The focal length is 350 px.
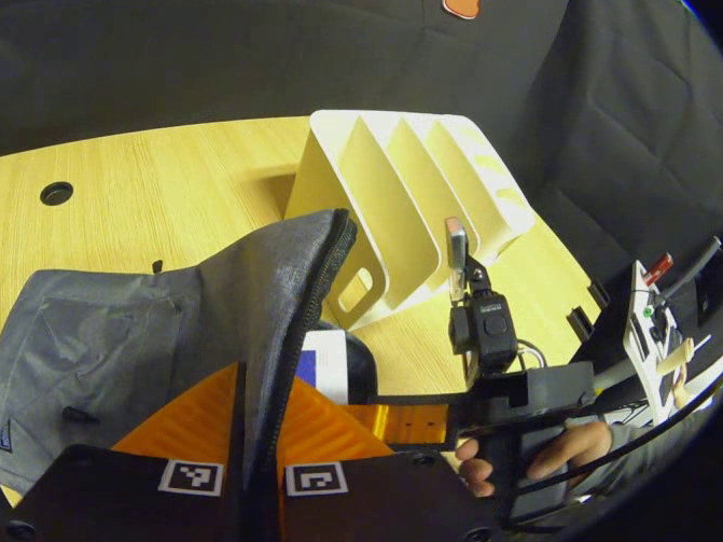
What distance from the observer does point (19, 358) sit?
20.6cm

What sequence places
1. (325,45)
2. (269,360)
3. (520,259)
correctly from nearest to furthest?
(269,360) < (325,45) < (520,259)

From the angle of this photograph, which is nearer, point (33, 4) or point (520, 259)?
point (33, 4)

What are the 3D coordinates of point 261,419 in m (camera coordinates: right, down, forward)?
(-0.027, 0.054, 0.096)

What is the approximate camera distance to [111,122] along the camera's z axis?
1.417 ft

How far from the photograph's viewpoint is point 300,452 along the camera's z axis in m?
0.087

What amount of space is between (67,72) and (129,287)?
15.79 inches

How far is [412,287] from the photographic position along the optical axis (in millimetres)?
456

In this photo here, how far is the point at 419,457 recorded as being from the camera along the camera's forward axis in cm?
8.0

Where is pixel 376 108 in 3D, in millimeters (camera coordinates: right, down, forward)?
(65, -462, 798)

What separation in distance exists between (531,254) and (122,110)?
882mm

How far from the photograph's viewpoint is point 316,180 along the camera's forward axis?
1.335 feet

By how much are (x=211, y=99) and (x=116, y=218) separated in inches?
12.54

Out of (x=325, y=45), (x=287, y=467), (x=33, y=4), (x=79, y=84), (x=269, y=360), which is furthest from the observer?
(x=325, y=45)

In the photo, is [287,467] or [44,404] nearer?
[287,467]

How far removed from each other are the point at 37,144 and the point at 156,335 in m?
0.485

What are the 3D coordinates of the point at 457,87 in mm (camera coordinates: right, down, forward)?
(342, -600, 897)

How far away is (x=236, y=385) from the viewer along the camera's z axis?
0.116 meters

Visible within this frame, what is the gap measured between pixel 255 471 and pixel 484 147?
59.7cm

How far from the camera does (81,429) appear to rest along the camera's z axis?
211mm

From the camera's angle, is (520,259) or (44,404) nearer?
(44,404)

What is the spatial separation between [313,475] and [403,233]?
383mm

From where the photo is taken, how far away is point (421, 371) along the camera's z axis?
1.551 ft
